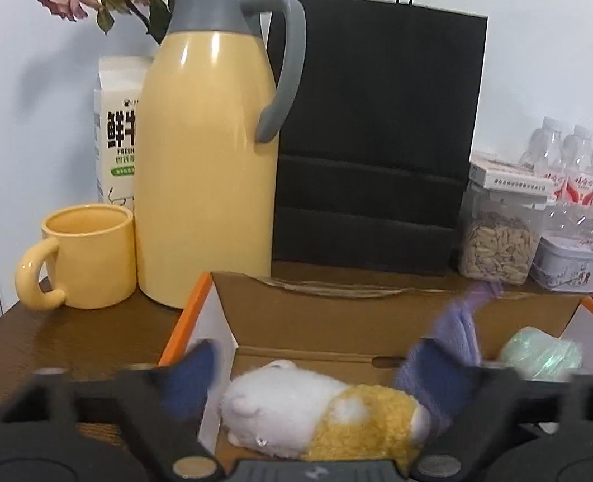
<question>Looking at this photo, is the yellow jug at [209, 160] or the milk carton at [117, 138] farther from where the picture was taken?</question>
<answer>The farther one is the milk carton.</answer>
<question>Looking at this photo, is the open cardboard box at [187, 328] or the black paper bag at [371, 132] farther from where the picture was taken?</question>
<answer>The farther one is the black paper bag.</answer>
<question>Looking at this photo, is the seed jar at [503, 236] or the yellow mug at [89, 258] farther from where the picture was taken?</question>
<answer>The farther one is the seed jar.</answer>
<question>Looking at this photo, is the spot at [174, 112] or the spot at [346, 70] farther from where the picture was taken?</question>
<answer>The farther one is the spot at [346, 70].</answer>
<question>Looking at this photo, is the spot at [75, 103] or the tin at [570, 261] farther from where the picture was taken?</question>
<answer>The farther one is the spot at [75, 103].</answer>
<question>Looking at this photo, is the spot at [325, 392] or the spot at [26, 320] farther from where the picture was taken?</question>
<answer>The farther one is the spot at [26, 320].</answer>
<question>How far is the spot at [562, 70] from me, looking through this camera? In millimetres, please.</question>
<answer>It's 503 millimetres away.</answer>
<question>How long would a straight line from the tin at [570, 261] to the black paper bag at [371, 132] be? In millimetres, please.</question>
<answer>That's roughly 314 millimetres.</answer>
